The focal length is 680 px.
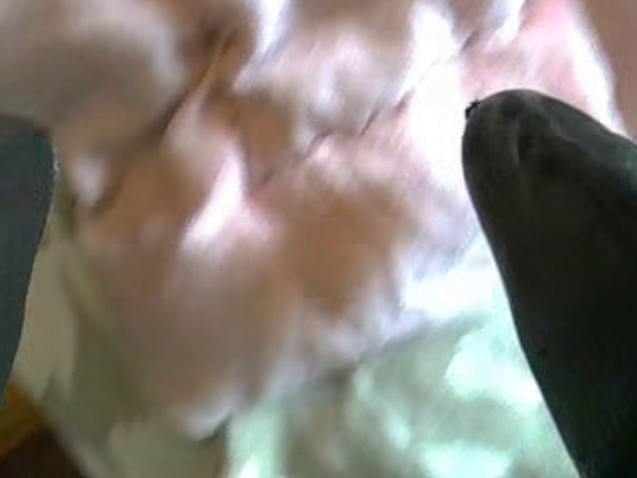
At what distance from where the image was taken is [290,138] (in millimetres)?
113

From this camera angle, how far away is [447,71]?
11.8 centimetres

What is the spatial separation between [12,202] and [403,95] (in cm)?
6.7

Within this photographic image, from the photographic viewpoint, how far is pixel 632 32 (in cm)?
13.2

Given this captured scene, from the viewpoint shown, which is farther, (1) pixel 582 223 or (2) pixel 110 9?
(2) pixel 110 9

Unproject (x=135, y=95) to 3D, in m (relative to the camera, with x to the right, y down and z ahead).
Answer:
(-0.031, -0.024, 0.110)

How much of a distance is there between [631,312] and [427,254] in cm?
5.4

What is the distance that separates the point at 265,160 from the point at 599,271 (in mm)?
58

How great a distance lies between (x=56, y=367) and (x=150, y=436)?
0.029 metres

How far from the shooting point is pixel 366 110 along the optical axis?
0.375 ft

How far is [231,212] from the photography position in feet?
0.373

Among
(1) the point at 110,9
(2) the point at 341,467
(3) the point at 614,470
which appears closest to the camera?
(3) the point at 614,470

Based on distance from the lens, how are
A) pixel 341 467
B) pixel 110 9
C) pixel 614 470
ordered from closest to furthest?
pixel 614 470
pixel 110 9
pixel 341 467

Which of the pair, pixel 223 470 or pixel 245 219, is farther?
pixel 223 470

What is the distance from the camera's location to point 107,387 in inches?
6.01

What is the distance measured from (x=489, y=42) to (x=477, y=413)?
0.249 feet

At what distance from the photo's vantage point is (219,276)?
0.116 meters

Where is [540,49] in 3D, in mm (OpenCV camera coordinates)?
(40, -34, 125)

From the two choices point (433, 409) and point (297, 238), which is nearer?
point (297, 238)

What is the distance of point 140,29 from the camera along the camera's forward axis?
0.104m

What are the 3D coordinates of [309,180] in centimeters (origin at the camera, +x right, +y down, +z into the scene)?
(-0.2, -1.0, 11.5)

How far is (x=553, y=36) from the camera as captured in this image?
126 millimetres

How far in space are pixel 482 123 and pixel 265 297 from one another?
47 millimetres
